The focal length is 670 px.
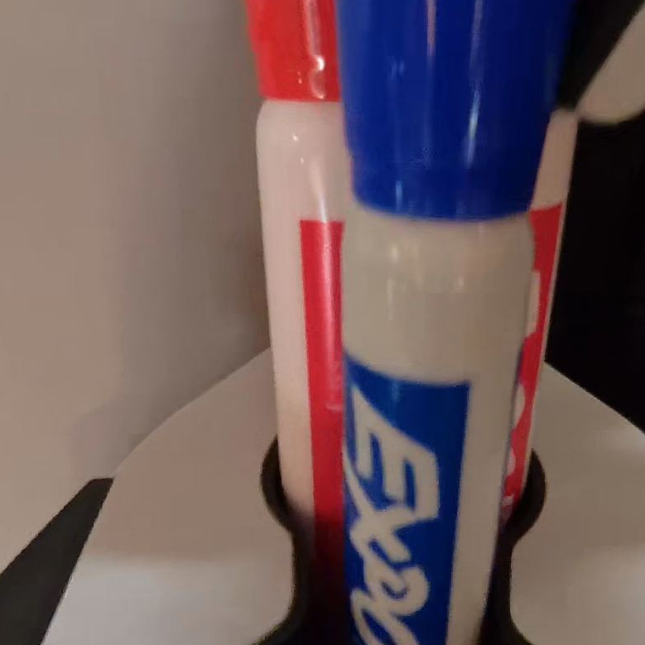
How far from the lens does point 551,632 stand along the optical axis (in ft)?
0.21

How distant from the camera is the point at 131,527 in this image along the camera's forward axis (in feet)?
0.28

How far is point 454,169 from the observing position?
4.9 centimetres

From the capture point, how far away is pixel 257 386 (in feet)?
0.39

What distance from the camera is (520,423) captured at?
0.08 metres

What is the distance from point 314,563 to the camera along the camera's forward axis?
0.09m

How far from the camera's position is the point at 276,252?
0.229 ft

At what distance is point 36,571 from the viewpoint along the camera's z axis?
0.267ft

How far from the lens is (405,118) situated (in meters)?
0.05
